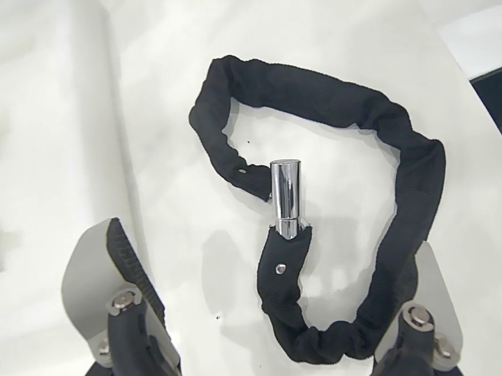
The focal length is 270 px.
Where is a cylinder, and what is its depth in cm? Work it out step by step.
Position in the image: (284, 171)
Edges: (285, 159), (285, 238)
Size in pixels = 238 − 159 = 79 px
Physical size ≈ 4.7 cm
Depth = focal length × physical size ÷ size in pixels = 270 × 4.7 ÷ 79 = 16.1 cm
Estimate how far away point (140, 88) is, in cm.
23.3
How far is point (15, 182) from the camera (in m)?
0.19
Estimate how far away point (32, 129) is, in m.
0.20
